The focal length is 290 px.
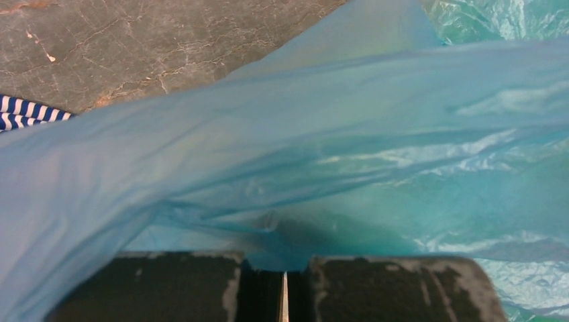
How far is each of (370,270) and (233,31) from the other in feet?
1.115

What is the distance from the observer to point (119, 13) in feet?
0.947

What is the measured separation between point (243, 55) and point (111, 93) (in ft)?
0.475

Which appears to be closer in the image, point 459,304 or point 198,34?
point 459,304

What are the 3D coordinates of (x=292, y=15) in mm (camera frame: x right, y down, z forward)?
(4, -173, 342)

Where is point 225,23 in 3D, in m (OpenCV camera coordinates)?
(-0.071, -0.154, 0.321)

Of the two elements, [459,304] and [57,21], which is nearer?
[459,304]

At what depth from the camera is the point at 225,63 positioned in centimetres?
32.6

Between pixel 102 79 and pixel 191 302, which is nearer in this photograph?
pixel 191 302

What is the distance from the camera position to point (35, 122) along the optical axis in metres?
0.267

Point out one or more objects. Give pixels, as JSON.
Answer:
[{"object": "film", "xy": [335, 135]}]

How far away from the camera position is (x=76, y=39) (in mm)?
280

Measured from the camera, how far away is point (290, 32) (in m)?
0.345

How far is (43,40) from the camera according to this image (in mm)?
273

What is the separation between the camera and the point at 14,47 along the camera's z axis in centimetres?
26.7

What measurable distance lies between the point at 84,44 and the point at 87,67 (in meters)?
0.022

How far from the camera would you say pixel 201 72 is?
320 millimetres

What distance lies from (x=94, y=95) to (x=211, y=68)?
0.396 ft
